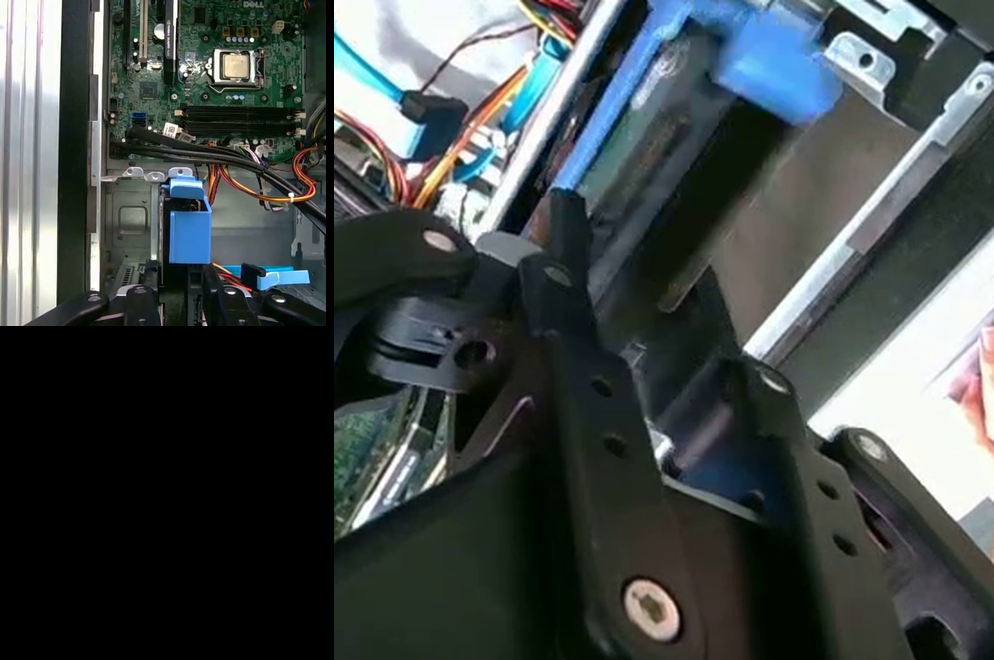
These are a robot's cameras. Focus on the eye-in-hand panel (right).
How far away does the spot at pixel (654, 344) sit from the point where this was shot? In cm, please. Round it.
15
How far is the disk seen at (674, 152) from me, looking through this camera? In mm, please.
147
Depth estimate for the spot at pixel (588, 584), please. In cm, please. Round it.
6
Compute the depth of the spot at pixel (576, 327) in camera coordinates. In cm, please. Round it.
10
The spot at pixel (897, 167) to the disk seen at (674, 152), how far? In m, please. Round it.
0.06
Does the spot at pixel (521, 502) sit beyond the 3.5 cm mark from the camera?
Yep
